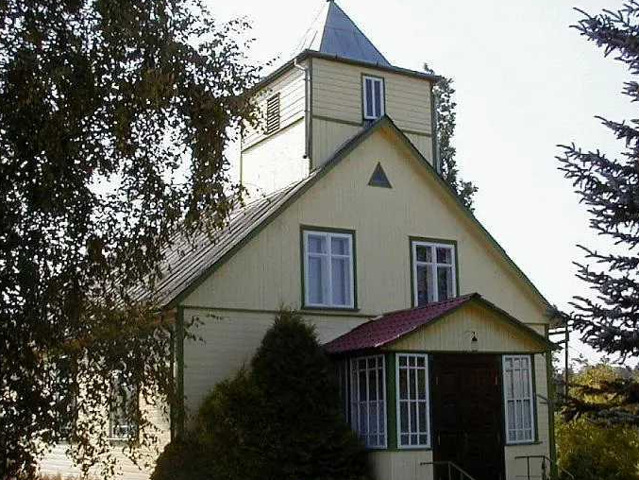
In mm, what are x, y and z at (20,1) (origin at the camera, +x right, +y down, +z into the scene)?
(-4631, -3688, 15607)

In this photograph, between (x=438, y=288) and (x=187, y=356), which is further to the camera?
(x=438, y=288)

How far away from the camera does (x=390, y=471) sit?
17409mm

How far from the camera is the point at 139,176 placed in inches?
649

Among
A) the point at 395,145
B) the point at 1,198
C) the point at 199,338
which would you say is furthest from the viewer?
the point at 395,145

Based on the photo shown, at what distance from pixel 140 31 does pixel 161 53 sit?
0.47m

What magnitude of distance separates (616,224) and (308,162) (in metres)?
9.48

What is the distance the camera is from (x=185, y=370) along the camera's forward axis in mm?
18384

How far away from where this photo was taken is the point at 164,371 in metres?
16.9

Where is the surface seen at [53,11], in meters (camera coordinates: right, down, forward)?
(-4.21, -3.60, 15.96)

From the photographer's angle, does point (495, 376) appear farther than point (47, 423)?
Yes

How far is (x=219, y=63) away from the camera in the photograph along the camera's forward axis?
16.7 meters

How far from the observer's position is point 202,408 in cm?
1764

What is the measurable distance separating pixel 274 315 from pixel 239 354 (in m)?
1.06

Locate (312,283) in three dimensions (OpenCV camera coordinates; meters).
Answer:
(-0.13, 0.88, 20.24)

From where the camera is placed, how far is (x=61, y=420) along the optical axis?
1552cm

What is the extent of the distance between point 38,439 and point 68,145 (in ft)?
16.4

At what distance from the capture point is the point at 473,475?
1859 centimetres

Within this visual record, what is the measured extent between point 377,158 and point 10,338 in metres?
9.01

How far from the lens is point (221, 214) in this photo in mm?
16576

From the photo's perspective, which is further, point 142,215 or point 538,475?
point 538,475

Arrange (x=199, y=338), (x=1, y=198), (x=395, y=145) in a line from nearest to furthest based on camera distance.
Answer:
(x=1, y=198), (x=199, y=338), (x=395, y=145)

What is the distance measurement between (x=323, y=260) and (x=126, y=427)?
509 cm
